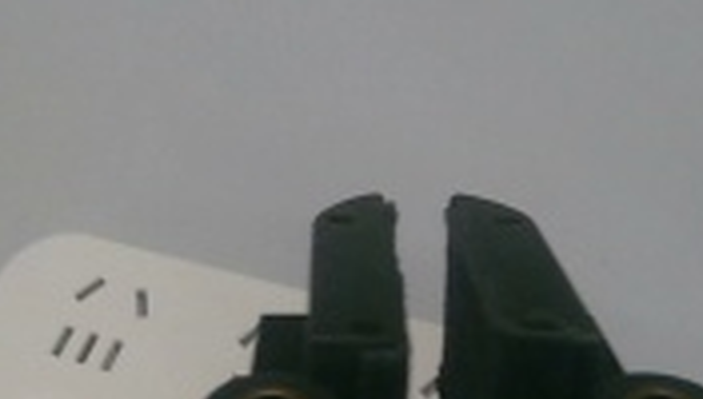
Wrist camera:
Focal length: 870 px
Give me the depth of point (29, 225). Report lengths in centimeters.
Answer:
roughly 25.5 centimeters
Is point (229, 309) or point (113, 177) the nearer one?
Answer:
point (229, 309)
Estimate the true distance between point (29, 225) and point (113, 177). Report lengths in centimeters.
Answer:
roughly 2.9 centimeters
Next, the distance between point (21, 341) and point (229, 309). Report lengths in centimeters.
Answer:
roughly 4.8 centimeters
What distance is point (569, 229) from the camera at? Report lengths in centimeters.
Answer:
roughly 24.6 centimeters
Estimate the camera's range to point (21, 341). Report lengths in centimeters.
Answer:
roughly 19.5 centimeters
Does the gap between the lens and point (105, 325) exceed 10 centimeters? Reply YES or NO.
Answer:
YES
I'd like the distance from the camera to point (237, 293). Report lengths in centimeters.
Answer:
roughly 20.1 centimeters
